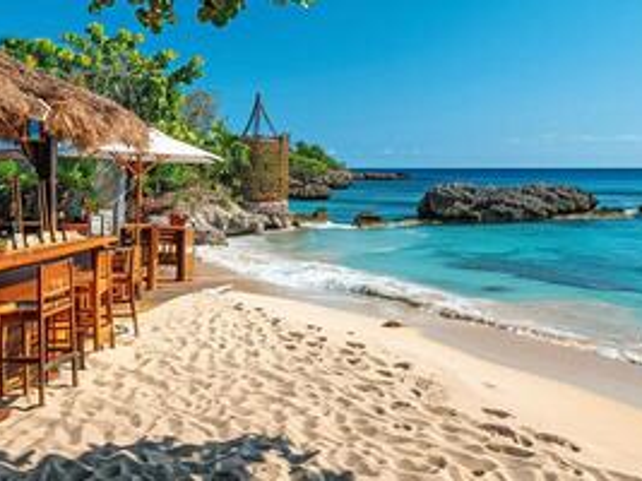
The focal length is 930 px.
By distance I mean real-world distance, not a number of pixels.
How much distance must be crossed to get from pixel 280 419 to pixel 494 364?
321 centimetres

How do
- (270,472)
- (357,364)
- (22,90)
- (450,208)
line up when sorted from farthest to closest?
1. (450,208)
2. (357,364)
3. (22,90)
4. (270,472)

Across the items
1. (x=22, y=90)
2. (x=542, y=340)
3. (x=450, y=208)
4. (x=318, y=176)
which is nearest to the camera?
(x=22, y=90)

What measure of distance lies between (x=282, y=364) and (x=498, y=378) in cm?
174

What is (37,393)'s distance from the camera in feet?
17.8

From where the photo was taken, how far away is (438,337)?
911 cm

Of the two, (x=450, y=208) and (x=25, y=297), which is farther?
(x=450, y=208)

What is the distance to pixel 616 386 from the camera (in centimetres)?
734

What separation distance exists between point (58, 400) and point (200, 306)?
395cm

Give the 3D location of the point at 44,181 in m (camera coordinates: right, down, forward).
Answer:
(-2.28, -0.48, 7.69)

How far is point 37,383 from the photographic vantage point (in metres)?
5.51

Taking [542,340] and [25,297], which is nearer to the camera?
[25,297]

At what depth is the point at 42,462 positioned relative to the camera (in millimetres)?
4224

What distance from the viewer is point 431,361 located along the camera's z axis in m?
7.55

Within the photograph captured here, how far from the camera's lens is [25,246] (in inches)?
248

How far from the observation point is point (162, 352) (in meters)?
6.84

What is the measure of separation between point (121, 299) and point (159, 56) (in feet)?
43.4

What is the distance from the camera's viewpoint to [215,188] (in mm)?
26503

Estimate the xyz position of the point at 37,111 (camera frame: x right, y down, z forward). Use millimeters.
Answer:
(-1646, -745, 5420)

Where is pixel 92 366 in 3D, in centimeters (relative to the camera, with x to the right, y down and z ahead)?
(-152, 84, 620)

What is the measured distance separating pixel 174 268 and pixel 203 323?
4404 millimetres

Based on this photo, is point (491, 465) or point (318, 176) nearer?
point (491, 465)

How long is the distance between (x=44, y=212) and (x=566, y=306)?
7.33 meters
